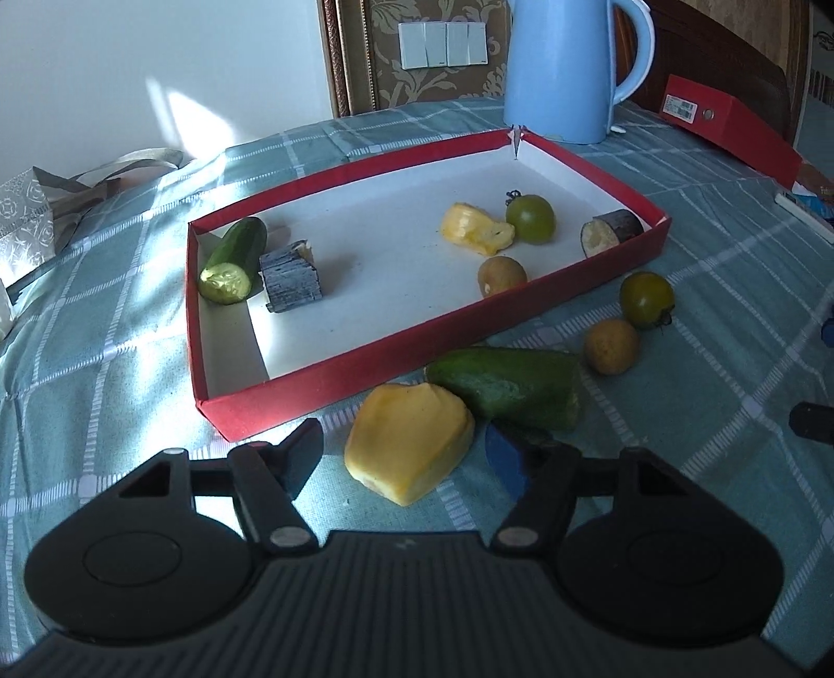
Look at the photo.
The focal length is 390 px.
distance from camera to the dark block: 20.5 cm
the green tomato camera range: 18.7 cm
camera range to the red tray: 16.4 cm
the cucumber chunk or the dark stub in front: the cucumber chunk
point-to-point distance the dark block located at (x=291, y=277)–the dark stub located at (x=613, y=232): 19.6 cm
